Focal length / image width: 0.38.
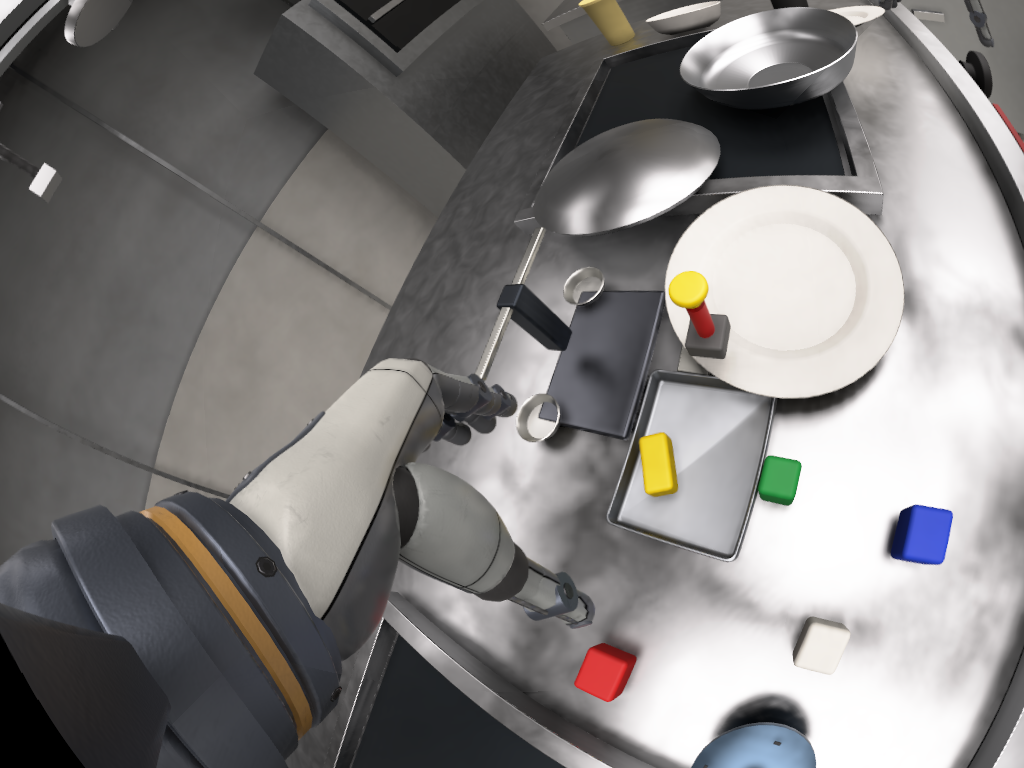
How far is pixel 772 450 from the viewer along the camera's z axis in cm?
29.5

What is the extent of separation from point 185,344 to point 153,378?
29.0 centimetres

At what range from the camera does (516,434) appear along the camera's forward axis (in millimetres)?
487

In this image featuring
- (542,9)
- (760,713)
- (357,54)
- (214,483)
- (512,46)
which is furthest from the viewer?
(542,9)

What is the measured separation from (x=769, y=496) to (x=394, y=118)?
2.262 metres

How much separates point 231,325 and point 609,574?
2.421 metres

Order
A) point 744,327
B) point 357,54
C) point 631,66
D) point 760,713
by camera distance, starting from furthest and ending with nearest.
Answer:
1. point 357,54
2. point 631,66
3. point 744,327
4. point 760,713

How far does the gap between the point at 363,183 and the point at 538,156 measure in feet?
7.166

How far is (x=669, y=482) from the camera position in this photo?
0.318 meters

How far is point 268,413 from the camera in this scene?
2.147 metres

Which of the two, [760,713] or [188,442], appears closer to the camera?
[760,713]

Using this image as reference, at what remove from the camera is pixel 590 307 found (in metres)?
0.477

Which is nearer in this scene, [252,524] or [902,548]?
[252,524]

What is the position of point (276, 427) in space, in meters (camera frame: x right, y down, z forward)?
(-1.511, 0.279, 2.195)

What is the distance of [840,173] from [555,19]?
185.0 centimetres

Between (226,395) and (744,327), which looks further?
(226,395)

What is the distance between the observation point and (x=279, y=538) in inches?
2.43

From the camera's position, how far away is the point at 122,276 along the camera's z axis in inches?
53.95

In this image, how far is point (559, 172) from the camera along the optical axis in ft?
1.847

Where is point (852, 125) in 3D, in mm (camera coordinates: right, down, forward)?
(437, -332, 286)

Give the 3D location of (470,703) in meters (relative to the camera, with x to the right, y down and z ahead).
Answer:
(-0.049, 0.376, 0.352)

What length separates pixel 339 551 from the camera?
0.221 feet

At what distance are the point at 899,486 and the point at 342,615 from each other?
1.269 ft
